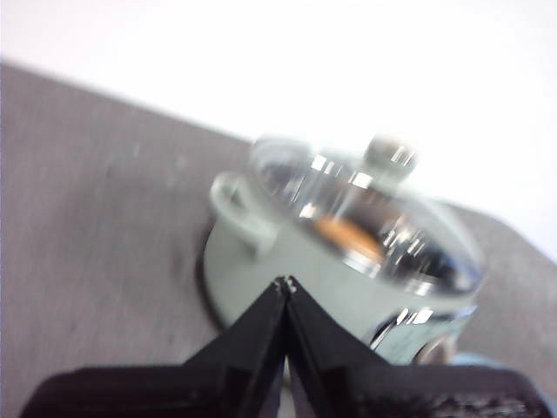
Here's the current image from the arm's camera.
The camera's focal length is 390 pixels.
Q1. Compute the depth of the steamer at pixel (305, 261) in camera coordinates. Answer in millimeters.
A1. 281 mm

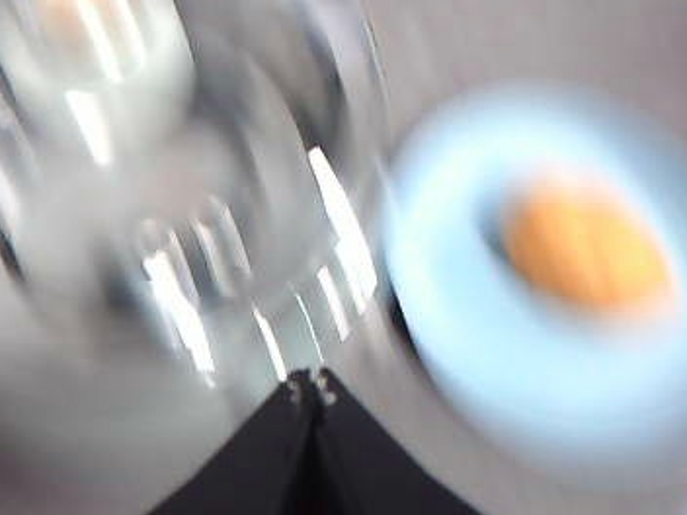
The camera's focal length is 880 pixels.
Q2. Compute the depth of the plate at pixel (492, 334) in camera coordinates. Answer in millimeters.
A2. 475 mm

